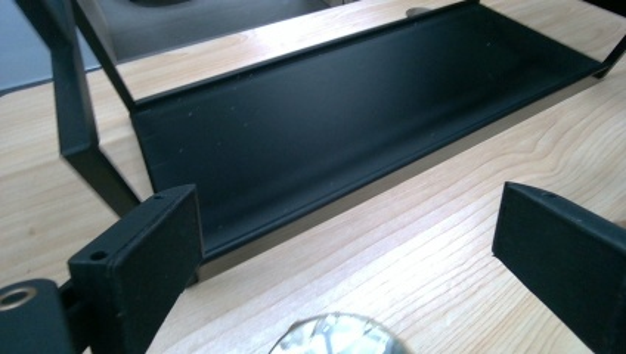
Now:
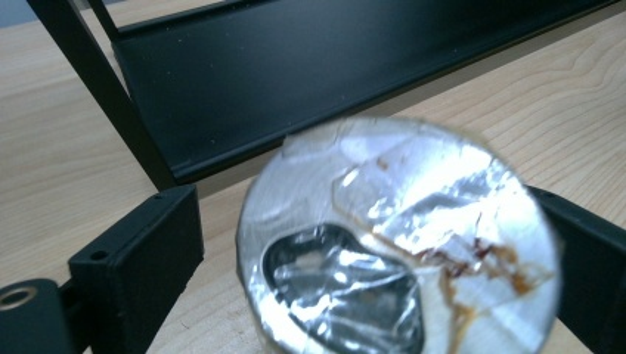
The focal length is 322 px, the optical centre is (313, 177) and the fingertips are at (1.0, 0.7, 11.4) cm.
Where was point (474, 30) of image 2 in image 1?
[451, 111]
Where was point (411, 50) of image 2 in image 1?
[395, 133]
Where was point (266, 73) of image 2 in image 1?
[267, 154]
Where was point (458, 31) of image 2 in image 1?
[436, 113]
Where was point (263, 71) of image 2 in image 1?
[264, 152]
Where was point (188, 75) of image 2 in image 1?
[198, 154]
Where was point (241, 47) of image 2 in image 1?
[245, 124]
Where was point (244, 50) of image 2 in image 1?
[248, 128]
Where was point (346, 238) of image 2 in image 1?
out of view
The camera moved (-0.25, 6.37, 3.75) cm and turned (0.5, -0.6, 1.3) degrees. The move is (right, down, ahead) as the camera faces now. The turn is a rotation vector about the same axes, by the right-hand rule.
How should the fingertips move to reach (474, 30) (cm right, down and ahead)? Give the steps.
Same point in image 1: (451, 111)
Lens distortion: small
With the camera's turn undone = (451, 111) rotated by (-0.5, 0.6, -1.3) degrees = (453, 110)
Shift in y = 110 − 30 = 80 px
Pixels from centre = 110 − 177 = -67 px
Depth = (focal length × move down − pixels from centre × move ahead) / shift = (322 × 6.37 − (-67) × 3.75) / 80 = (2051.14 − (-251.25)) / 80 = 2302.39 / 80 = 28.8 cm
Right of the camera ≈ 14.6 cm
Down from the camera ≈ -13.3 cm
From the fingertips = (right, down, depth) − fingertips = (14.6, -13.3, 28.8) − (1.0, 0.7, 11.4) = (13.6, -14.0, 17.4) cm
Between the fingers? no
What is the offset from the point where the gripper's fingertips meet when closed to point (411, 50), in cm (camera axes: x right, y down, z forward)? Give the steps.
Same point in image 1: (395, 133)
Lens distortion: small
With the camera's turn undone = (395, 133) rotated by (-0.5, 0.6, -1.3) degrees = (398, 134)
Shift in y = 134 − 50 = 84 px
Pixels from centre = 134 − 177 = -43 px
Depth = (focal length × move down − pixels from centre × move ahead) / shift = (322 × 6.37 − (-43) × 3.75) / 84 = (2051.14 − (-161.25)) / 84 = 2212.39 / 84 = 26.3 cm
Right of the camera = (x − centre x) × depth / focal length = (411 − 313) × 26.3 / 322 = 8.0 cm
Down from the camera = (y − centre y) × depth / focal length = (50 − 177) × 26.3 / 322 = -10.4 cm
From the fingertips = (right, down, depth) − fingertips = (8.0, -10.4, 26.3) − (1.0, 0.7, 11.4) = (7.0, -11.1, 14.9) cm
Between the fingers? no
